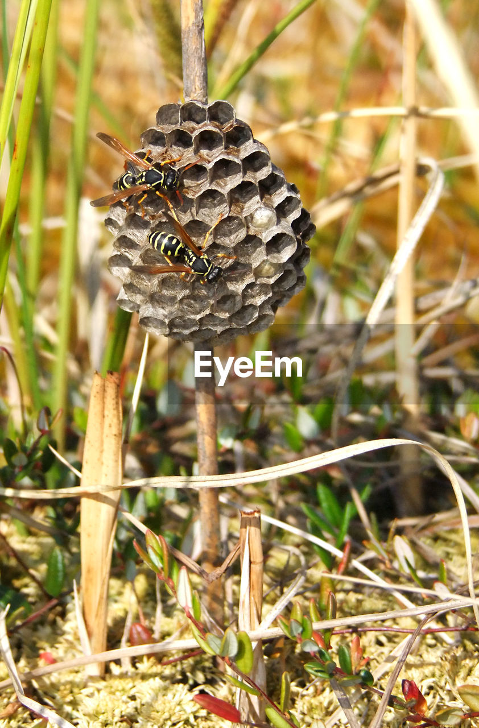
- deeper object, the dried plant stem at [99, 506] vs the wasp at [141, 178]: The dried plant stem.
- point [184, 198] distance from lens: 21.4 cm.
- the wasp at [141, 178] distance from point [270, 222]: 3.1 cm.
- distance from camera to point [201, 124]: 20.8 cm.
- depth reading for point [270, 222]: 21.2 cm.
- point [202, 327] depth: 22.2 cm.
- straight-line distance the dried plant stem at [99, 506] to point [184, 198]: 8.4 cm.
